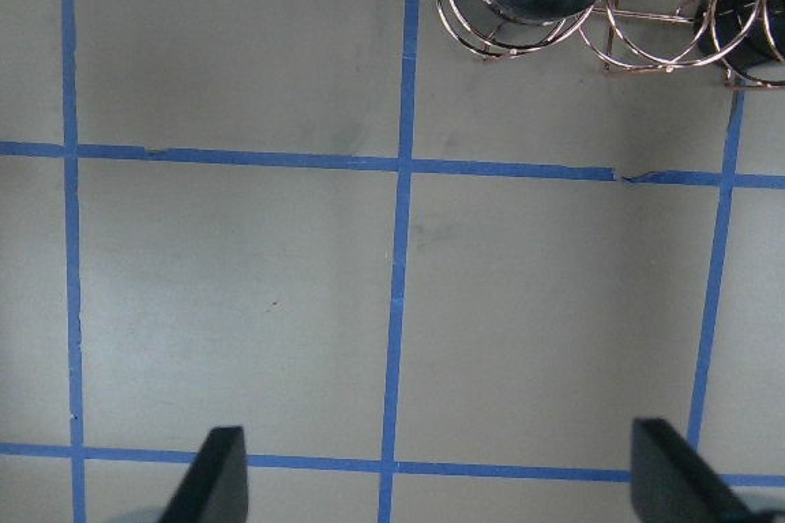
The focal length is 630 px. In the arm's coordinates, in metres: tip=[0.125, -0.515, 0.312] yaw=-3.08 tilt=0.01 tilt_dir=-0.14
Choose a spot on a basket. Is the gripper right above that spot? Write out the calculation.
Basket: pixel (658, 6)
Where the gripper would land: (409, 243)
Error right in the image ≈ 0.178 m
Error up in the image ≈ 0.169 m
Image right, in the arm's axes = (cos(yaw), sin(yaw)) = (cos(-3.08), sin(-3.08)) = (-0.998, -0.062)
Image up, in the arm's axes = (-sin(yaw), cos(yaw)) = (0.062, -0.998)
Move = error right × image right + error up × image up = 0.178 × (-0.998, -0.062) + 0.169 × (0.062, -0.998) = (-0.167, -0.180) m
Target = tip + move = (0.125, -0.515) + (-0.167, -0.180) = (-0.042, -0.695) m
Distance to move = √((-0.167)² + (-0.180)²) = 0.246 m
Lined up (within 0.02 m)? 0.246 ≥ 0.02, so no
